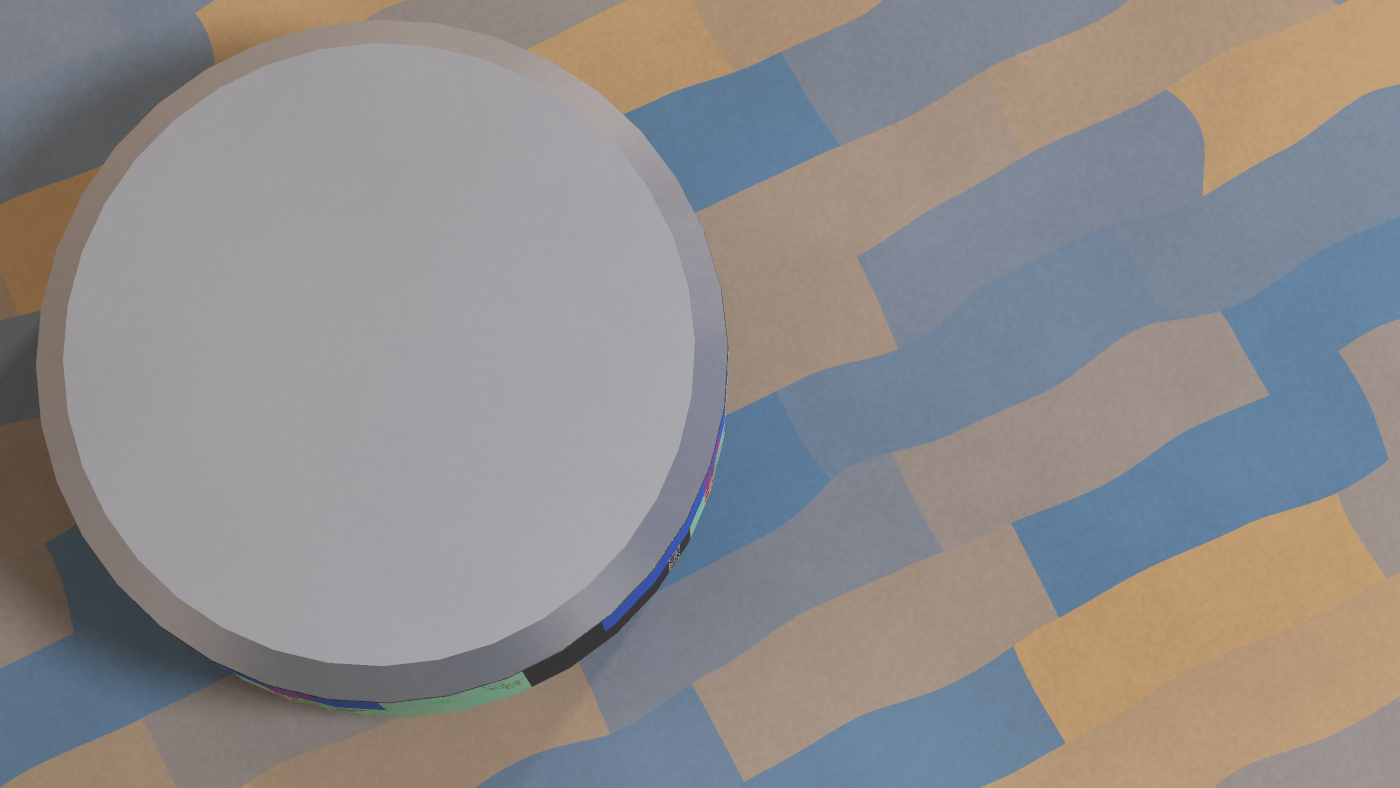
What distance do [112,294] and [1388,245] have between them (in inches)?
6.57

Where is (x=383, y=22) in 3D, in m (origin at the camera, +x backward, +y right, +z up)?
(-0.453, -0.039, 0.046)

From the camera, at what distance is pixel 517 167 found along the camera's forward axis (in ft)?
1.465

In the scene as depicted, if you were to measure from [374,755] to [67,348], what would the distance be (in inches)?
2.70

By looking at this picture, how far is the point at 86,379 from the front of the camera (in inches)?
17.42

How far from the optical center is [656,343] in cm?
44.3

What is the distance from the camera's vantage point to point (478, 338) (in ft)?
1.454

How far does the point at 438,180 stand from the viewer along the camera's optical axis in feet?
1.464

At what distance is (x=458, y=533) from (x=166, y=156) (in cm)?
5.9

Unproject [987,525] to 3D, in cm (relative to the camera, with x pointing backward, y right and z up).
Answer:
(-47.5, 3.8, -1.7)

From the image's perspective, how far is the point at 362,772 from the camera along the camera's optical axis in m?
0.470

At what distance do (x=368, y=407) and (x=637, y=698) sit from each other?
5.8 centimetres

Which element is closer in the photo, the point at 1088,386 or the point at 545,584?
the point at 545,584

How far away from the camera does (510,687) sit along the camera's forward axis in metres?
0.454

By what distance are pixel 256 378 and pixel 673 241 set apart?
0.053 m

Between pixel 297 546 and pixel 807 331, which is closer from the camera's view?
pixel 297 546

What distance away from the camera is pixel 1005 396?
477mm

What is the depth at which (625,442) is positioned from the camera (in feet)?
1.447

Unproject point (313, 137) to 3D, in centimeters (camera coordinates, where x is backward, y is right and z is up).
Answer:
(-44.7, -4.7, 3.2)

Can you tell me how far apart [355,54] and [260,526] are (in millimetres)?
60
